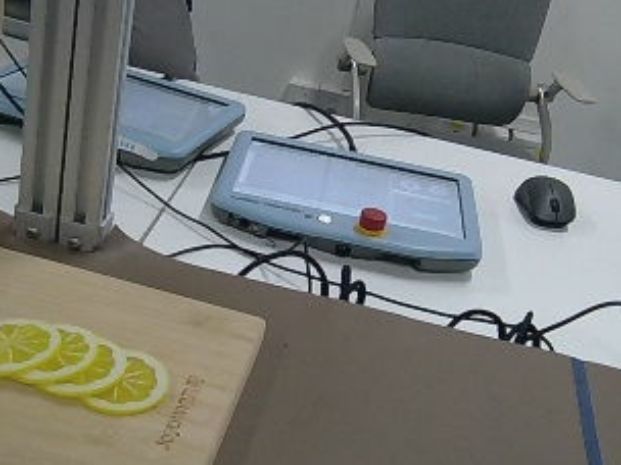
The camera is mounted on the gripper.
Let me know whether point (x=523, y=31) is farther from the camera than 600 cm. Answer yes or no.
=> No
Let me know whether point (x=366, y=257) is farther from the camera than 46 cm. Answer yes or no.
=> Yes
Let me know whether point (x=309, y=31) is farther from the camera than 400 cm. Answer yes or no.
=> No
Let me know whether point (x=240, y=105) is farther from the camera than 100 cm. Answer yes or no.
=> Yes
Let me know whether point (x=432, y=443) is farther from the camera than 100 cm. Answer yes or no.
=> No
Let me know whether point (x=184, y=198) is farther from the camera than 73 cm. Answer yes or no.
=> Yes
